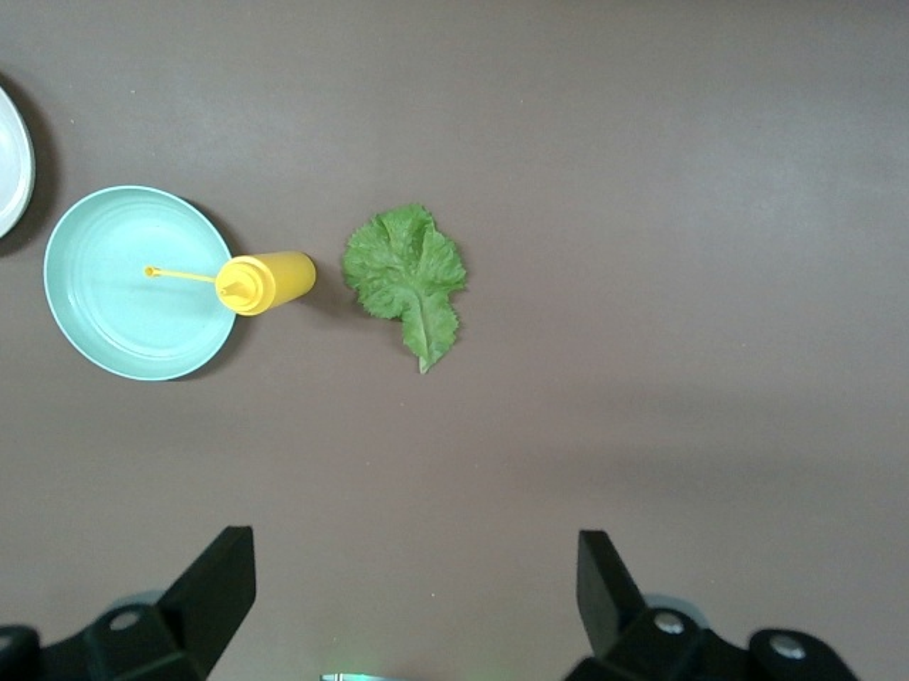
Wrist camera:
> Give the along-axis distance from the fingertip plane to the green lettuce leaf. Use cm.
roughly 40.8 cm
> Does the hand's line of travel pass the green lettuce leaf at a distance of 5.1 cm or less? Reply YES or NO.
NO
